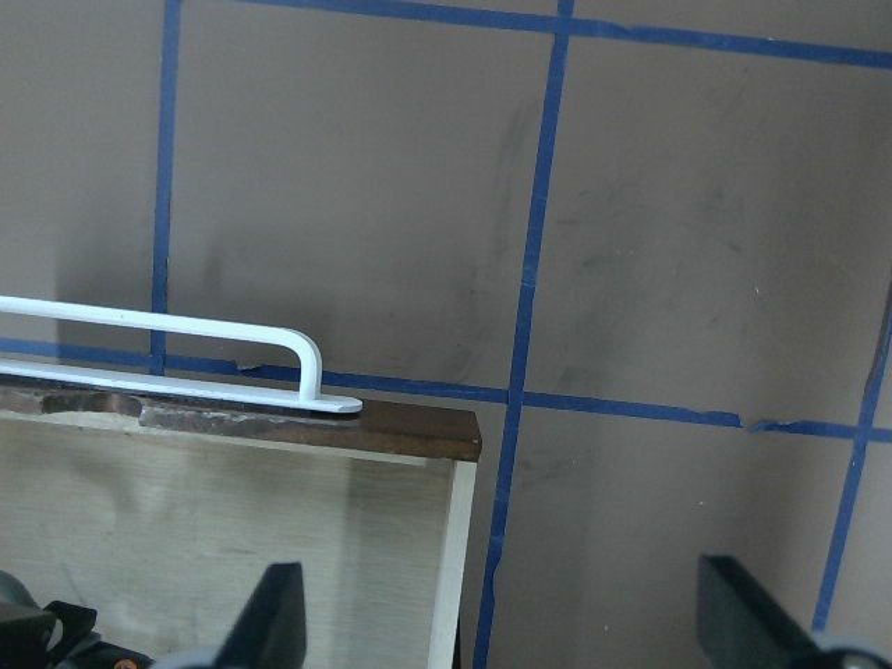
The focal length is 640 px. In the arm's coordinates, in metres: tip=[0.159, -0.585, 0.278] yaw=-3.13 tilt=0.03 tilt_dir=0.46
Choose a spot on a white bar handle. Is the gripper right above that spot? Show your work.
White bar handle: pixel (308, 397)
Where the gripper would land: (480, 376)
Gap right in the picture: about -0.079 m
Gap up in the picture: about 0.017 m, after correcting for the viewing angle (in raw pixels, the point is below the landing spot)
Picture right, in the arm's axes = (cos(yaw), sin(yaw)) = (cos(-3.13), sin(-3.13)) = (-1.000, -0.012)
Picture up, in the arm's axes = (-sin(yaw), cos(yaw)) = (0.012, -1.000)
Move = gap right * picture right + gap up * picture up = -0.079 * (-1.000, -0.012) + 0.017 * (0.012, -1.000) = (0.079, -0.016) m
New position = tip + move = (0.159, -0.585) + (0.079, -0.016) = (0.238, -0.601) m
Length of the move = sqrt(0.079^2 + (-0.016)^2) = 0.081 m
Lined up (within 0.02 m)? 0.081 >= 0.02, so no
